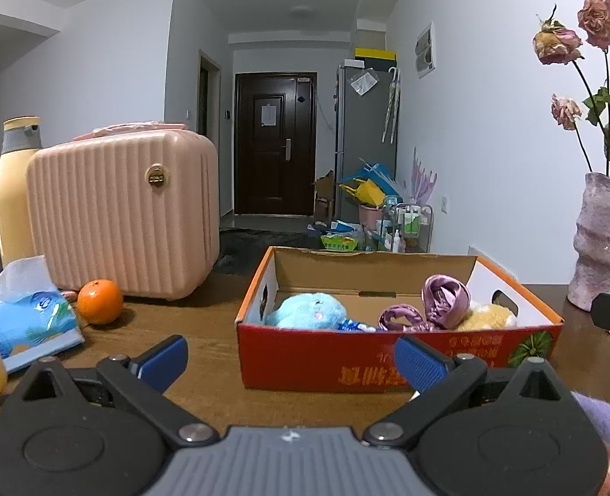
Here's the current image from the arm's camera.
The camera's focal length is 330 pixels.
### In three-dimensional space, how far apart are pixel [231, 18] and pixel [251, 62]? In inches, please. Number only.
35.7

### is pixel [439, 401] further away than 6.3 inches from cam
no

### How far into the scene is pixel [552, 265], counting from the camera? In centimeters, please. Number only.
79.7

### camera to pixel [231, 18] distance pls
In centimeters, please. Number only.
331.7

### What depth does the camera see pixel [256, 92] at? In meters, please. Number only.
4.362

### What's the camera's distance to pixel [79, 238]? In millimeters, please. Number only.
389

